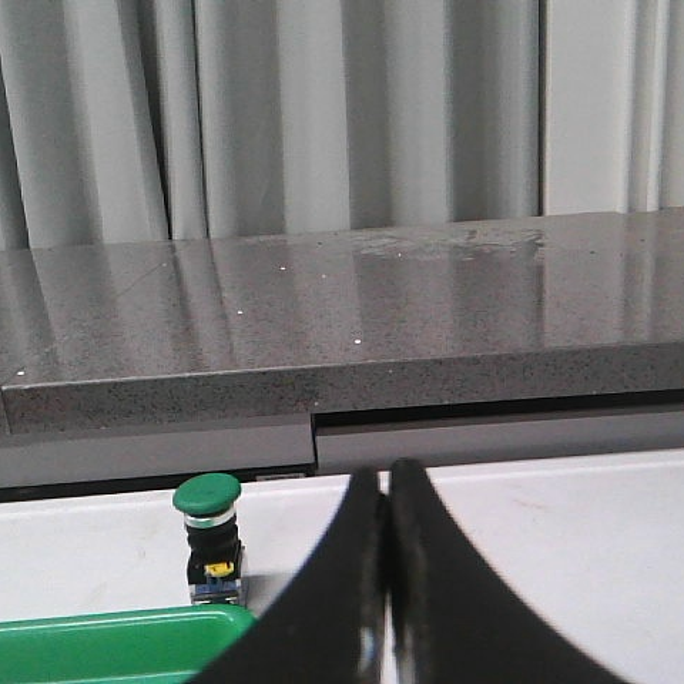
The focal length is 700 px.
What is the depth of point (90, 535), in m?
0.505
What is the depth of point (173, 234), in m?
1.121
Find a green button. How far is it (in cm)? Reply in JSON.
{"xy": [205, 495], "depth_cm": 40.1}
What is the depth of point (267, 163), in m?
1.124
